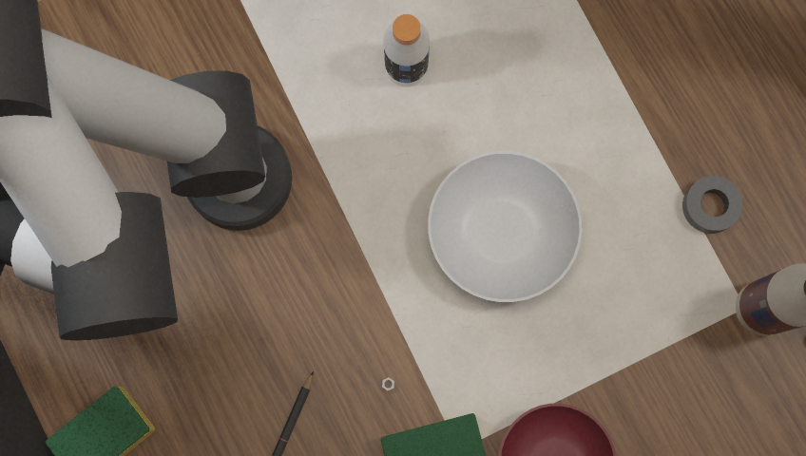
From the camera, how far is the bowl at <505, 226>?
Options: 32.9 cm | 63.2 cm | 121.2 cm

121.2 cm

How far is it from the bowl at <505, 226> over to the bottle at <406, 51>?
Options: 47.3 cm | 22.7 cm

22.7 cm

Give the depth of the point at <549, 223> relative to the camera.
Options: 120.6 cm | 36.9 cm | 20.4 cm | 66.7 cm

120.6 cm

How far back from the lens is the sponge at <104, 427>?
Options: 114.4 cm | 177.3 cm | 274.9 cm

114.4 cm

